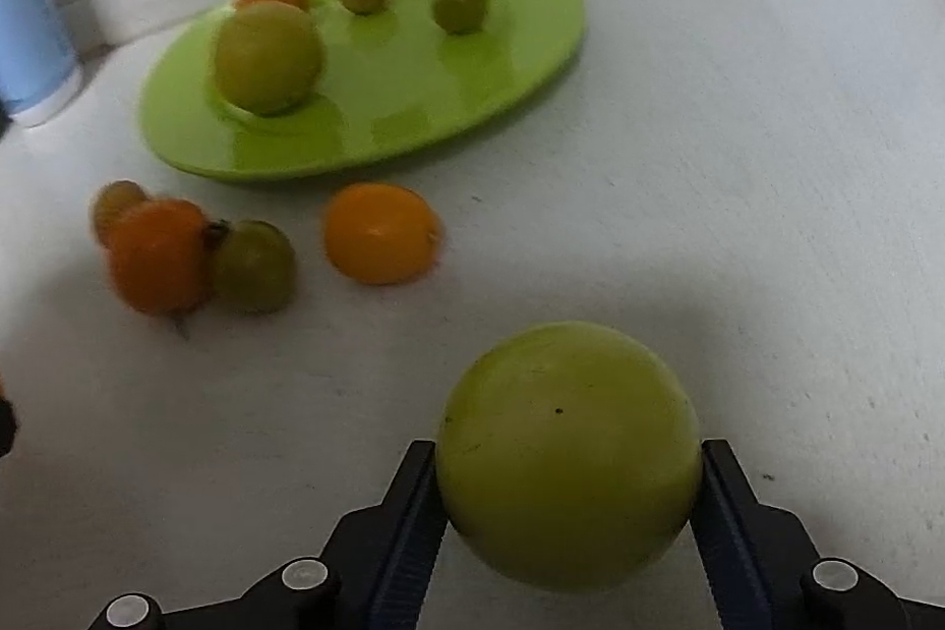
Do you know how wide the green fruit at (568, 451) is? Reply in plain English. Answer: Looks like 1.8 inches.
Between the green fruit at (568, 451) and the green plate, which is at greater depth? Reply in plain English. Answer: I think the green plate.
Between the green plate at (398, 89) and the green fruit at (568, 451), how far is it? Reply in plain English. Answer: Estimated: 8.5 inches.
